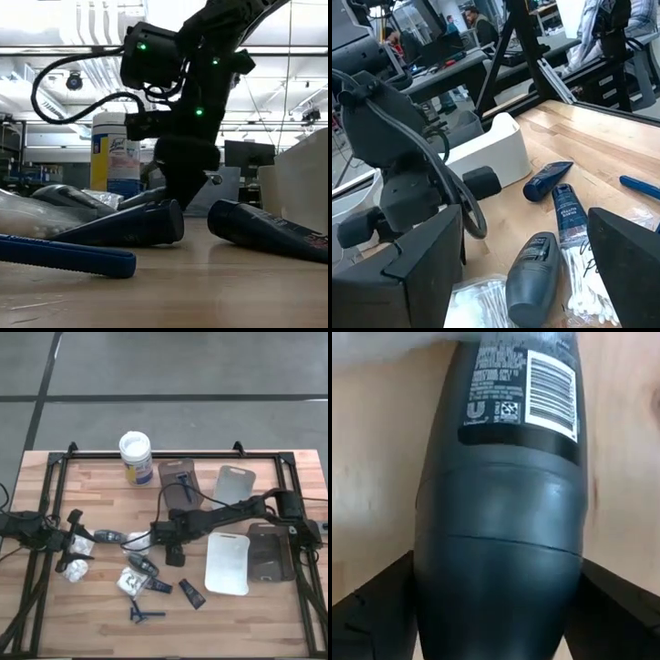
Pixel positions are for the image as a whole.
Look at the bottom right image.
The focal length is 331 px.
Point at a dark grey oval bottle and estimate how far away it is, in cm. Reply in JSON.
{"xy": [498, 483], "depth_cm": 7.1}
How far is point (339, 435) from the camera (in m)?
0.100
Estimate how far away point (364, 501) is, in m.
0.103
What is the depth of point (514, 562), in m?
0.070
